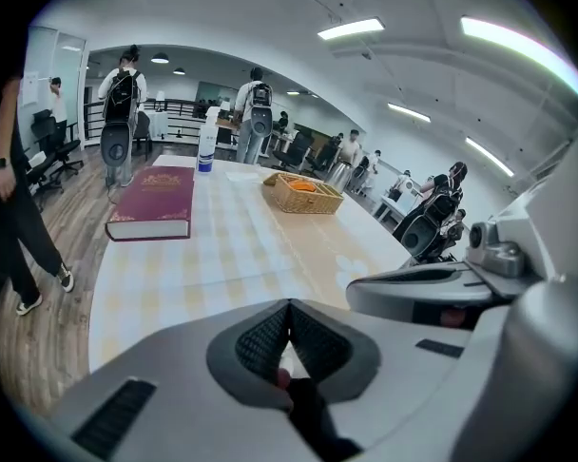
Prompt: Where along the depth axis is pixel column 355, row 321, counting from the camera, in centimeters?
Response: About 6 centimeters.

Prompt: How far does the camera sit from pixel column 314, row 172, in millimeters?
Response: About 3910 millimeters.

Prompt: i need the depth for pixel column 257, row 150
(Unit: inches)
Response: About 89 inches.

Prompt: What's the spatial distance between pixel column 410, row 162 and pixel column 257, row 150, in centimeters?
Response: About 457 centimeters.

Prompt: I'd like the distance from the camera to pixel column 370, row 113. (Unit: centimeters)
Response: About 389 centimeters.

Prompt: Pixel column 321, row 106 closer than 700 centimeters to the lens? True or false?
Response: True.

